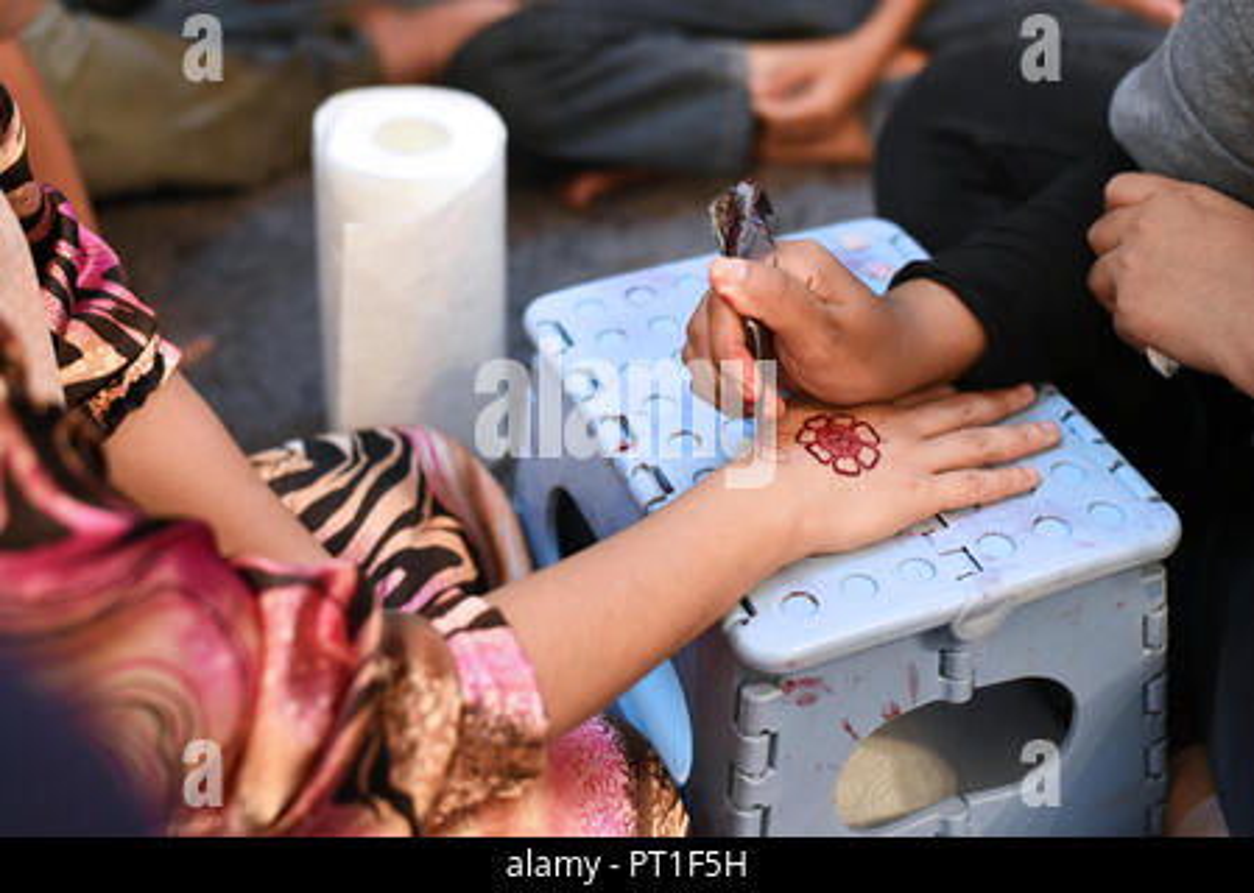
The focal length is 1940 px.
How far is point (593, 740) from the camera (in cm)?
100.4
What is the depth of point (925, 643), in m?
1.042
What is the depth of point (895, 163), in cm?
139.6
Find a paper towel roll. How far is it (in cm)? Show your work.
Pixel: (409, 252)
Edge pixels: (409, 419), (411, 87)
Apparent size = sqrt((411 - 409)**2 + (419 - 87)**2) = 332 px
Physical size ~ 23.0 cm
Distance from the camera = focal length * physical size / apparent size = 1940 * 23.0 / 332 = 134.4 cm
